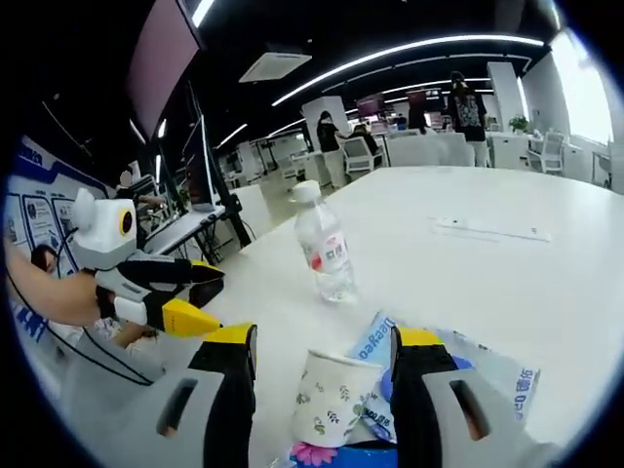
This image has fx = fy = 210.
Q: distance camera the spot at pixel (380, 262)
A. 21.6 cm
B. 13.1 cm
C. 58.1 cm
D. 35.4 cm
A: D
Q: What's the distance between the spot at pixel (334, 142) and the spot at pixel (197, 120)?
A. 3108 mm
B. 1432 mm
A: A
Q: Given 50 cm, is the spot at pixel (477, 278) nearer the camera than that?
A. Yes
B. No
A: A
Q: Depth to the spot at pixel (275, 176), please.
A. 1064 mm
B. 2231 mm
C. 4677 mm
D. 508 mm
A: C
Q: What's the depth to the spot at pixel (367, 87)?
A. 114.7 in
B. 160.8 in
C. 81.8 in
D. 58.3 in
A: B
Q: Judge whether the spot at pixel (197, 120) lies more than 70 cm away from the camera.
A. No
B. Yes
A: A
